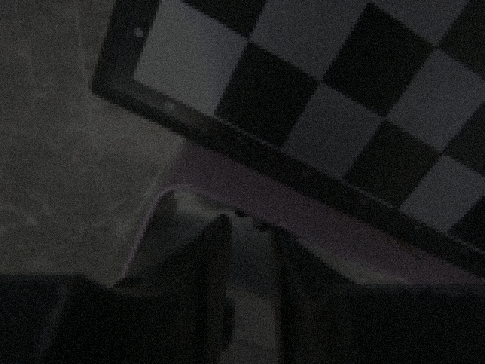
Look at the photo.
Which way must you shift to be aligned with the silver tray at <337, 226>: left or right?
right

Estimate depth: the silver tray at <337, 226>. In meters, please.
0.13

